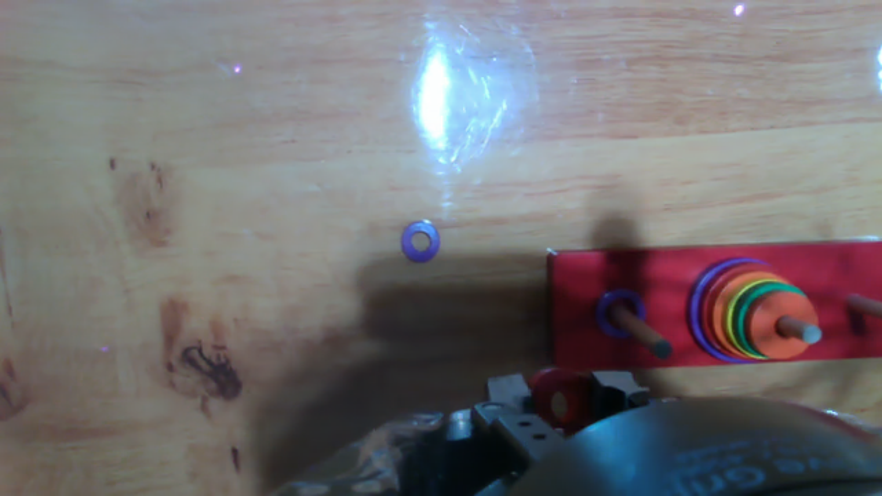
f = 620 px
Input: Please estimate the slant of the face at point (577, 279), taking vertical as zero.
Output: 90°
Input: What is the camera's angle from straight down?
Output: 6°
